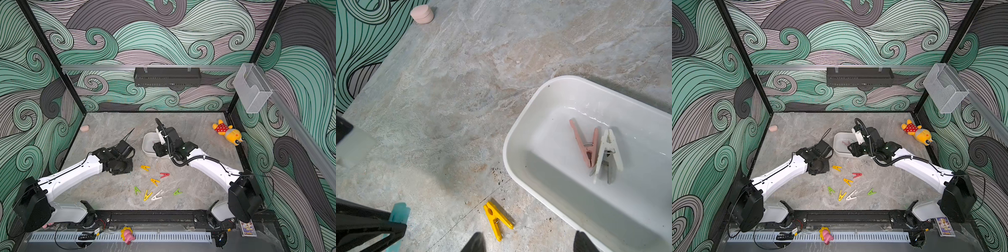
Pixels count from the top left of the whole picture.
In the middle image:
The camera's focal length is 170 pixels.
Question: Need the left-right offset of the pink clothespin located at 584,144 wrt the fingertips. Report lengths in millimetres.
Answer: 95 right

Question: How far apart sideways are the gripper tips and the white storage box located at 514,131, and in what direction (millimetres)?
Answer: 17 left

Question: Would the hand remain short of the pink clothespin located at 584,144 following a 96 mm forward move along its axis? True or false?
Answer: true

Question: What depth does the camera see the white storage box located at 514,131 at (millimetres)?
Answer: 244

